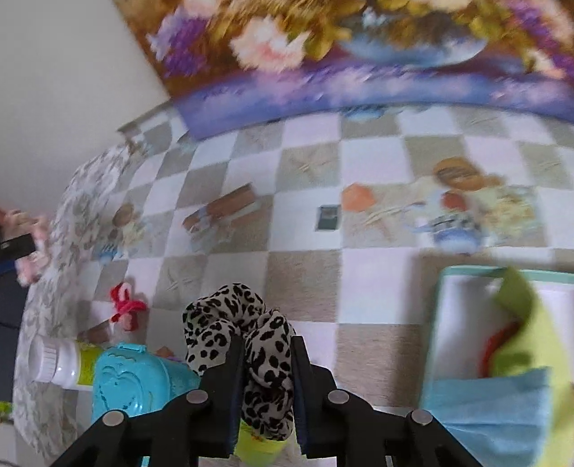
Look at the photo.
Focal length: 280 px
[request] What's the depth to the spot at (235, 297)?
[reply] About 14.4 cm from the camera.
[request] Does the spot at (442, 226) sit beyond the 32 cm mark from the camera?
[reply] No
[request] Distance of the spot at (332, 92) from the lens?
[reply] I'd say 28.7 cm.
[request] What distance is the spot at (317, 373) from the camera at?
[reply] 8.7 cm.
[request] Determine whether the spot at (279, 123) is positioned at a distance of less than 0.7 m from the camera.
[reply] Yes
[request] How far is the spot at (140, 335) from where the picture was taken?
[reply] Estimated at 25.8 cm.
